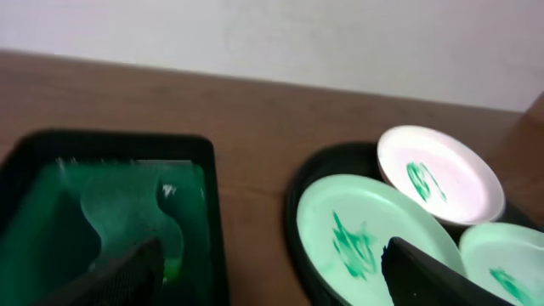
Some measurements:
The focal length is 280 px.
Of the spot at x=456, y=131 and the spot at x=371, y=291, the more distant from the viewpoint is the spot at x=456, y=131.
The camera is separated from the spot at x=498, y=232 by 14in.
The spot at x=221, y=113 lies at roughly 18in from the camera.
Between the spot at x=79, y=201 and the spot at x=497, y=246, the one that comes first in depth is the spot at x=79, y=201.
